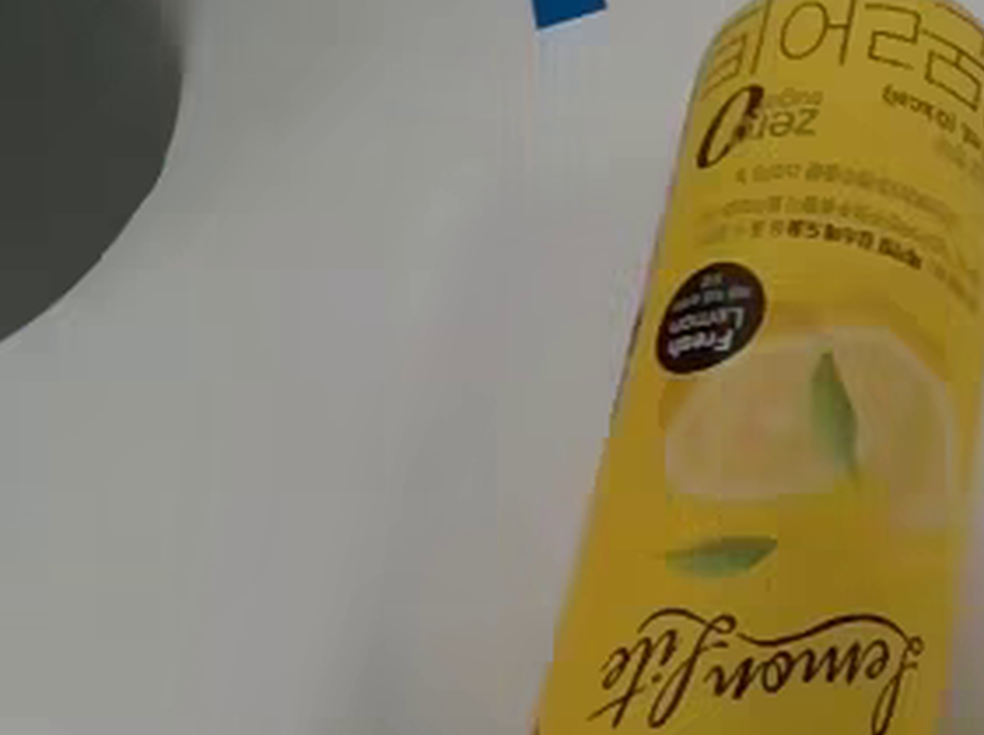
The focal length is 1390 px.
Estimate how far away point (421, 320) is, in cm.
32.2
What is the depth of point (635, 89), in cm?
33.6
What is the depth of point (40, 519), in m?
0.326
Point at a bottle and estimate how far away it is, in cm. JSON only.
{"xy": [800, 498], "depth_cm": 20.8}
